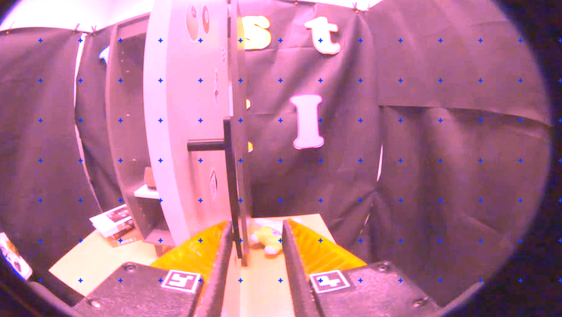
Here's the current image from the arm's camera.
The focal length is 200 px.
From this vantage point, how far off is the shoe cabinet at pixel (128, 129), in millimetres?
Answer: 490 millimeters
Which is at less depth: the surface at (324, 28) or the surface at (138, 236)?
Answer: the surface at (138, 236)
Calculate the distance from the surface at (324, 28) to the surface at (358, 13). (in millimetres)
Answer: 320 millimeters
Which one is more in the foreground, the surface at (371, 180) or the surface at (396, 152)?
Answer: the surface at (396, 152)
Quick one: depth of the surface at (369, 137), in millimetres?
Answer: 1037 millimeters
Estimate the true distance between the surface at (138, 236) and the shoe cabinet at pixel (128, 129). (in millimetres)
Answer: 568 millimeters
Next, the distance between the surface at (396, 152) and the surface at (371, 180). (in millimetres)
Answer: 247 millimeters
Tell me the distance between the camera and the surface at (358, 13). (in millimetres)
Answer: 833 millimeters
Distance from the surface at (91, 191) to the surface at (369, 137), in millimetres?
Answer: 1713 millimeters
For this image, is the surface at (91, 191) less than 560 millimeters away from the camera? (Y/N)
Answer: N
